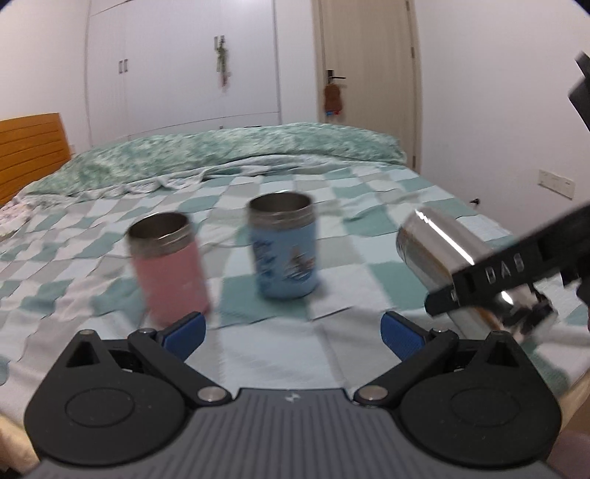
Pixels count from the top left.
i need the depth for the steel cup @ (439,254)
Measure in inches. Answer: 7.6 in.
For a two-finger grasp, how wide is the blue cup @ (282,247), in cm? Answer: 7.2 cm.
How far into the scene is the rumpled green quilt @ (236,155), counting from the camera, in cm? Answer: 96.0 cm.
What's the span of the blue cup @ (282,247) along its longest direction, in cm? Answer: 13.2 cm.
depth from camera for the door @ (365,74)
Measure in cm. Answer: 188.9 cm.
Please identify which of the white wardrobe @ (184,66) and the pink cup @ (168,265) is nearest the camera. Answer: The pink cup.
